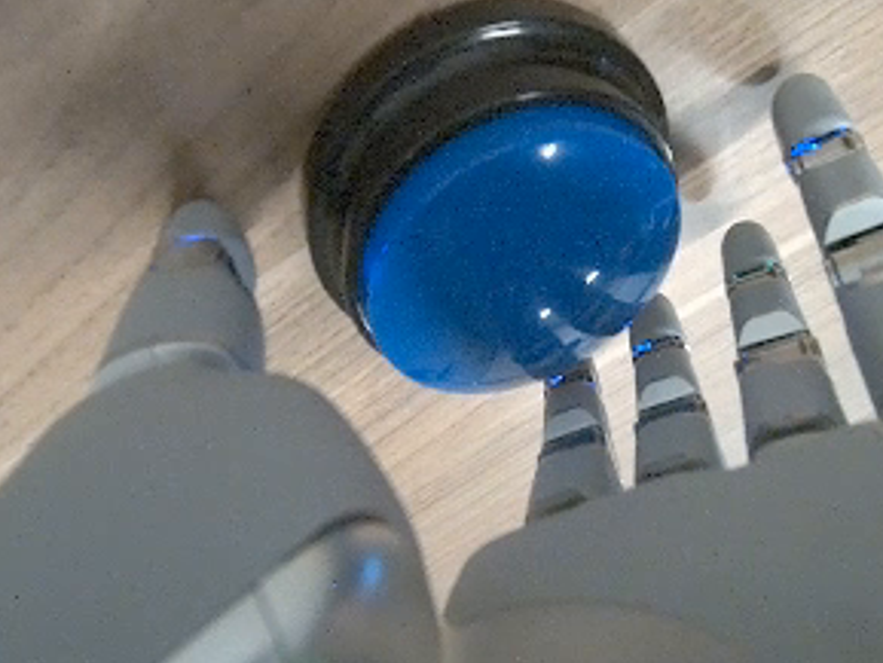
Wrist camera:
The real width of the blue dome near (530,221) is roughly 6.8 cm.
